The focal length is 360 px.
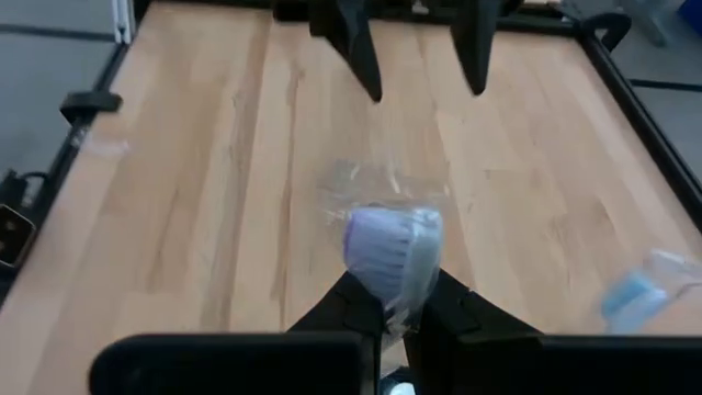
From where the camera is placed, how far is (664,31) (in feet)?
7.931

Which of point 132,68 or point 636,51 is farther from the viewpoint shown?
point 636,51

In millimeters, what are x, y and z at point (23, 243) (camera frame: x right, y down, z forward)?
(-291, 39, 310)

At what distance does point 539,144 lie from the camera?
0.474 m

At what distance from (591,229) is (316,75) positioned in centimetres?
39.9

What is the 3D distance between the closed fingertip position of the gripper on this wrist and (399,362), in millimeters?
223

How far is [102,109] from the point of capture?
0.413 m

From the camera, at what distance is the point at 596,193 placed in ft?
1.437

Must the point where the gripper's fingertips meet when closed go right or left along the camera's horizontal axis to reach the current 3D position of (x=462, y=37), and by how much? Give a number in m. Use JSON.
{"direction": "right", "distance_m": 0.063}

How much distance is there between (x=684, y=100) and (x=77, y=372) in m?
2.893

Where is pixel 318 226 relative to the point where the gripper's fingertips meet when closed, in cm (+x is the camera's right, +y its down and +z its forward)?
(-4.6, 1.0, 25.8)

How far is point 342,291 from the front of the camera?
0.243 feet

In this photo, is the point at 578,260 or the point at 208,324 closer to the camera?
the point at 208,324

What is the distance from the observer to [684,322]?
357 millimetres

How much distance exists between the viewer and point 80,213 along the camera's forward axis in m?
0.344

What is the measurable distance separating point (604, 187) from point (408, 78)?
0.973 feet

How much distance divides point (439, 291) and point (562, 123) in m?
0.530

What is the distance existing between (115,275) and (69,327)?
0.050 metres

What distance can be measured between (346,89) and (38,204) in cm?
36.6

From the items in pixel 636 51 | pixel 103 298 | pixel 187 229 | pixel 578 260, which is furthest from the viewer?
pixel 636 51

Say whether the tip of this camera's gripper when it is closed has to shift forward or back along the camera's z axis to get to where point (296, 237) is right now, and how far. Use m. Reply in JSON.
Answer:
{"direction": "forward", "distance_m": 0.249}

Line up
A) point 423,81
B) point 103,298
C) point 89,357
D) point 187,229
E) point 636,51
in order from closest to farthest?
point 89,357 < point 103,298 < point 187,229 < point 423,81 < point 636,51

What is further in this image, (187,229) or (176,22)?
(176,22)

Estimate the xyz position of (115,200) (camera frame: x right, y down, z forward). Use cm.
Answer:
(-24.0, 0.2, 35.6)

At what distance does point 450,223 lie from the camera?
0.389m

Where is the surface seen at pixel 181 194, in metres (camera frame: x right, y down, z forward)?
(-0.179, -0.004, 0.369)

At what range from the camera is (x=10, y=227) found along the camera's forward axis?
0.298 meters
